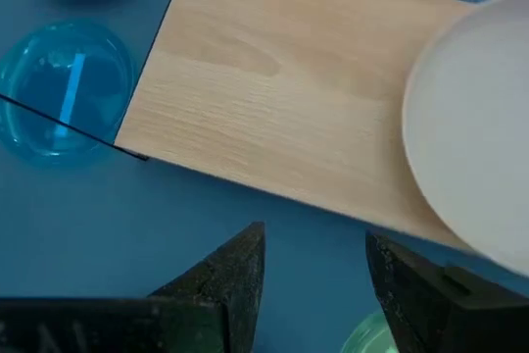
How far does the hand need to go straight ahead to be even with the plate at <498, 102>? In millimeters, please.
The axial distance from the jaws to the plate at <498, 102> is 152 mm.
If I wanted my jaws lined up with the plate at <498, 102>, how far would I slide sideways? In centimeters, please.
For the fingers to line up with the plate at <498, 102>, the hand should shift 16 cm right.
